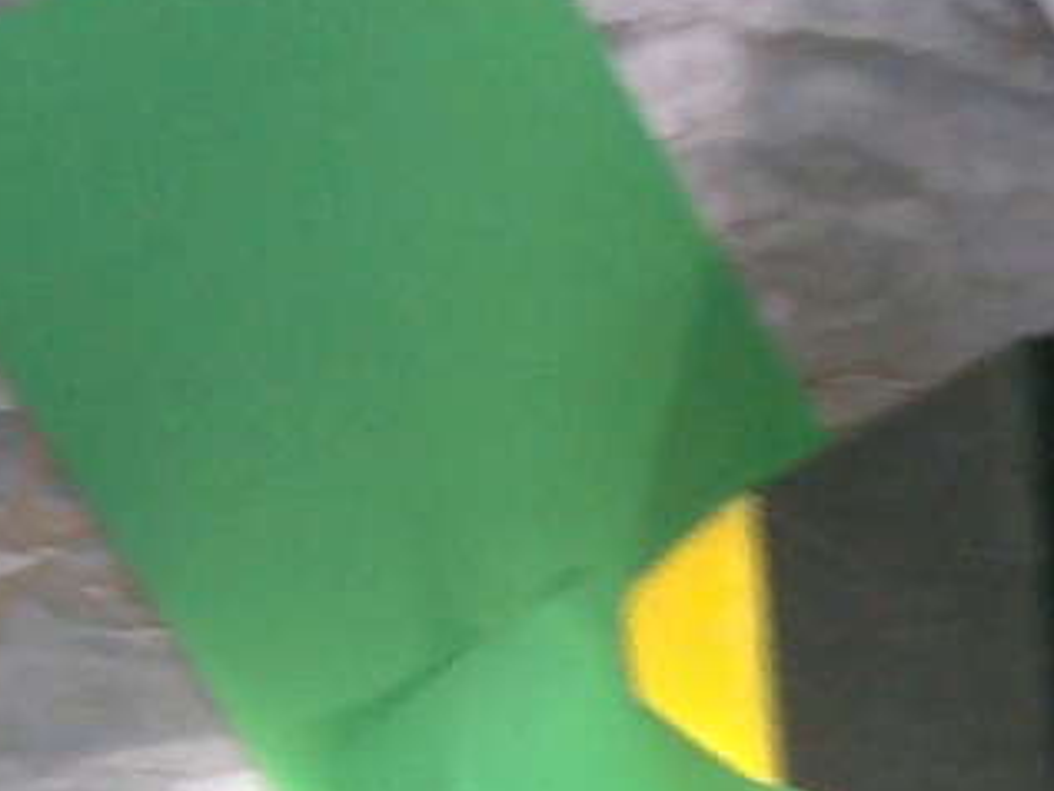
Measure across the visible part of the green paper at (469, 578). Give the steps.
Actual size ≈ 9.7 cm
Endpoints: (241, 727), (787, 372)
Size in pixels = √((787 - 241)² + (727 - 372)²) = 651 px
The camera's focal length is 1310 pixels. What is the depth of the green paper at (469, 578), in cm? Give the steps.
Depth = focal length · actual size / size in pixels = 1310 · 9.7 / 651 = 19.5 cm
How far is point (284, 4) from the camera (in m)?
0.182
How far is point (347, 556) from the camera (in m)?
0.181
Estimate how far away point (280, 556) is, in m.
0.178
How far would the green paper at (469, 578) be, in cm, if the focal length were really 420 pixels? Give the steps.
Depth = focal length · actual size / size in pixels = 420 · 9.7 / 651 = 6.3 cm
